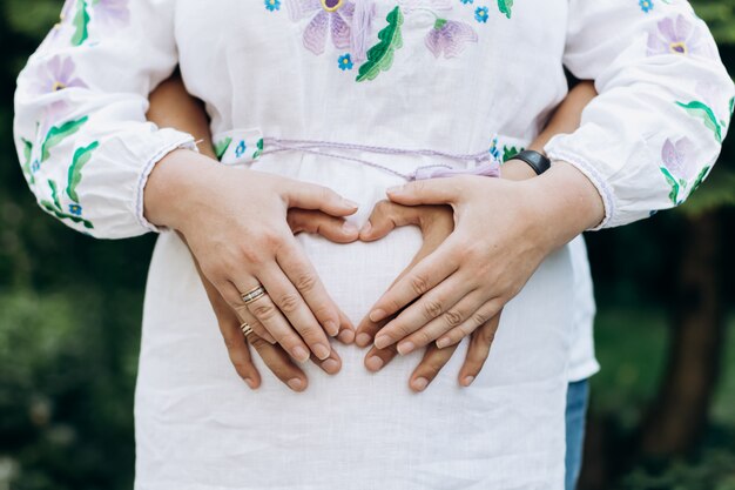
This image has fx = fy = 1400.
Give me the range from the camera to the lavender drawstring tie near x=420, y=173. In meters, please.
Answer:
1.050
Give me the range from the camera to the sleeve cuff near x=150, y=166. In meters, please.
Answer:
1.038
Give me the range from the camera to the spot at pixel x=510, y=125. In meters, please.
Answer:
1.102
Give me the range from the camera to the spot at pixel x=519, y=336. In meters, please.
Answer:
1.066
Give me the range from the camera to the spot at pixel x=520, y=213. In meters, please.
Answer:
1.011
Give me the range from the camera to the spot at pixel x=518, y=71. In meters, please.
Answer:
1.073
